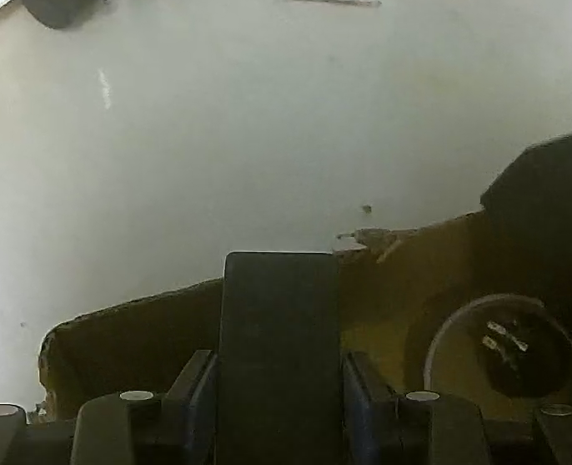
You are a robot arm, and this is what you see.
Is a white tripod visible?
no
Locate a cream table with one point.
288,103
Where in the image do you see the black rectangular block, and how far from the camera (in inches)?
281,371, 5.3 inches
